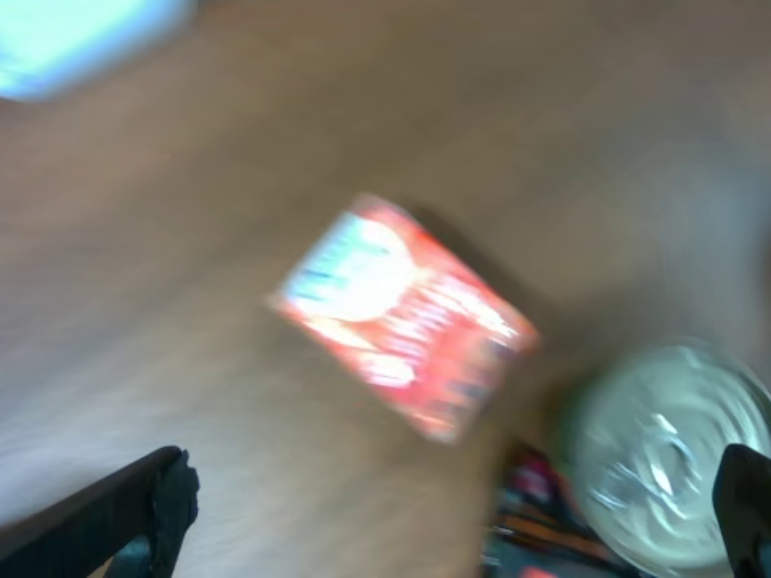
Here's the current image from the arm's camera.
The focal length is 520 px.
Give the horizontal offset in the image from the fingertips to the can. Answer: 7.7 centimeters right
What is the projected distance from the fingertips to the can along the approach direction? Answer: 7.4 centimeters
